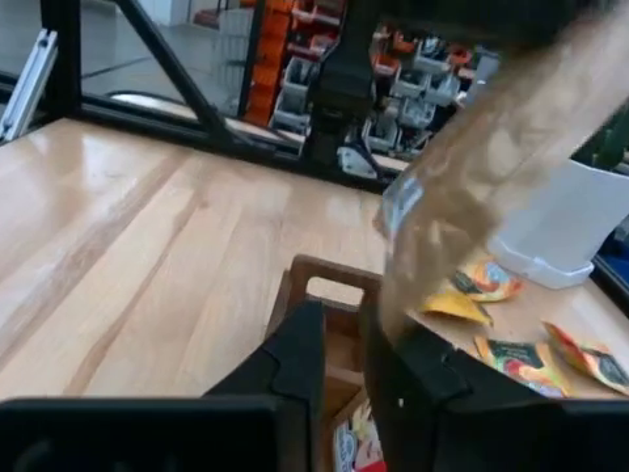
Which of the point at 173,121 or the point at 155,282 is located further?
the point at 173,121

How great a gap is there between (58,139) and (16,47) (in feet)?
11.040

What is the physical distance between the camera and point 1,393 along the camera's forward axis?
223 mm

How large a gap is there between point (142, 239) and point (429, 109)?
1.961 m

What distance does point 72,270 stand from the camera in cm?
31.9

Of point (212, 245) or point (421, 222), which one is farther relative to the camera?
point (212, 245)

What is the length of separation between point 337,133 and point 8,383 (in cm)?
46.7

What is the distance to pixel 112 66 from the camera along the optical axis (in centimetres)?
351.6

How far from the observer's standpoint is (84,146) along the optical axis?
1.693ft

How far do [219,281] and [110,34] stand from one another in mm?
3994

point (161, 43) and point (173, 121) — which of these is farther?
point (173, 121)

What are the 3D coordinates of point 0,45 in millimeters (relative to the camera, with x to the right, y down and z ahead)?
(-2290, -1391, 2967)

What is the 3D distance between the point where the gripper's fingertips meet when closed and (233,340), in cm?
21.0

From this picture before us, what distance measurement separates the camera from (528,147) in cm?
7.5

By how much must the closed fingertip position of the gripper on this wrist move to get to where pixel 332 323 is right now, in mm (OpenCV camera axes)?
(6, 46, 205)

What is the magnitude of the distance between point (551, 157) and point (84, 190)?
449mm

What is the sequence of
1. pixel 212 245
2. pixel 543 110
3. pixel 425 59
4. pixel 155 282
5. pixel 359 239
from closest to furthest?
pixel 543 110, pixel 155 282, pixel 212 245, pixel 359 239, pixel 425 59

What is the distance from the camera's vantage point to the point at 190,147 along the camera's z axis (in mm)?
594

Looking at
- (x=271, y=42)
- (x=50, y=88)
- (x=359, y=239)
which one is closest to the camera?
(x=359, y=239)

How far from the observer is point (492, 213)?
0.078 metres

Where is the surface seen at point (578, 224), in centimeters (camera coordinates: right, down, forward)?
(28.2, -1.2, 45.5)

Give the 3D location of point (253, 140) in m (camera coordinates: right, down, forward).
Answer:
(-0.090, -0.140, 0.619)

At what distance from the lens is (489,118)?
0.257 ft

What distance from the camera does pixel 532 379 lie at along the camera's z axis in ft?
1.100

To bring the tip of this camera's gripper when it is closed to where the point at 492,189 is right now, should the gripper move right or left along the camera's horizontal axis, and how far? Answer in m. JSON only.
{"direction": "right", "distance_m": 0.025}

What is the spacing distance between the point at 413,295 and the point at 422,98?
6.967 ft

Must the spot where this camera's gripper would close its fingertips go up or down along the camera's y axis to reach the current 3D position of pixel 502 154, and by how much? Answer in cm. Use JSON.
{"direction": "up", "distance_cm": 3.4}
